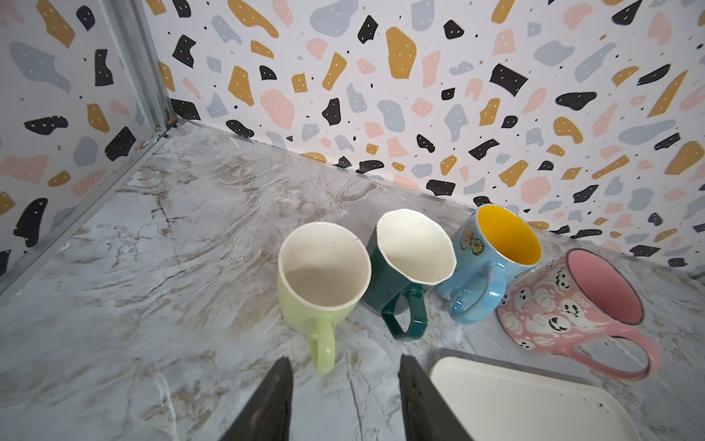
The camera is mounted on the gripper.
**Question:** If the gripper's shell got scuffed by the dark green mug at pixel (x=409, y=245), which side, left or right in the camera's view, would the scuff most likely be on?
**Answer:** right

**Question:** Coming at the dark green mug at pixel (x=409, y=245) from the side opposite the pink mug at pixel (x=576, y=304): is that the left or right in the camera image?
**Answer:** left

